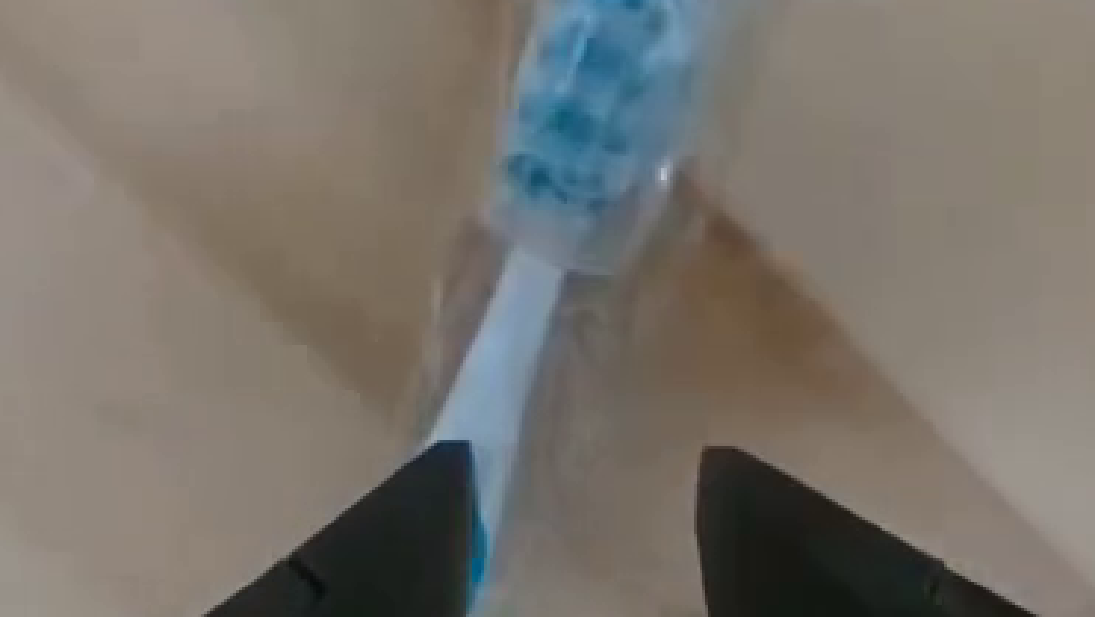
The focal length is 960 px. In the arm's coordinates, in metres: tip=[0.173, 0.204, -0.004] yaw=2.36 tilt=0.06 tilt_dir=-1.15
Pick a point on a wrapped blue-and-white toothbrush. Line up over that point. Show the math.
Wrapped blue-and-white toothbrush: at (565, 193)
Spot straight below the gripper: (601, 439)
Offset right in the image ≈ -0.005 m
Offset up in the image ≈ 0.030 m
Image right, in the arm's axes = (cos(yaw), sin(yaw)) = (cos(2.36), sin(2.36)) = (-0.710, 0.704)
Image up, in the arm's axes = (-sin(yaw), cos(yaw)) = (-0.704, -0.710)
Move = offset right × image right + offset up × image up = -0.005 × (-0.710, 0.704) + 0.030 × (-0.704, -0.710) = (-0.018, -0.025) m
Goal = tip + move = (0.173, 0.204) + (-0.018, -0.025) = (0.155, 0.179) m
Distance to move = √((-0.018)² + (-0.025)²) = 0.031 m
Already lined up (within 0.02 m)? 0.031 ≥ 0.02, so no
